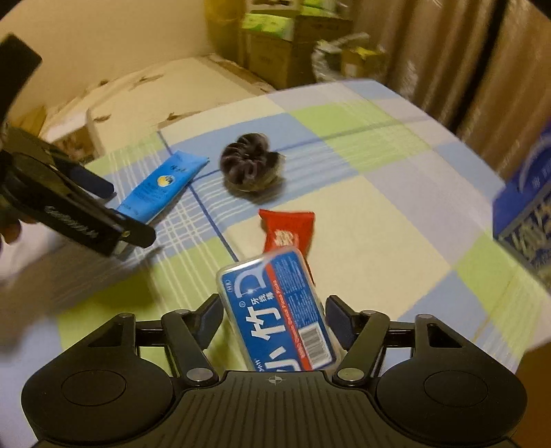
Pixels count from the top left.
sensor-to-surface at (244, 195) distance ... 24.2 cm
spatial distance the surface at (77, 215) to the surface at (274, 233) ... 13.5 cm
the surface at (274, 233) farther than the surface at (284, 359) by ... 6.7 cm
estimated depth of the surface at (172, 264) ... 19.8 cm
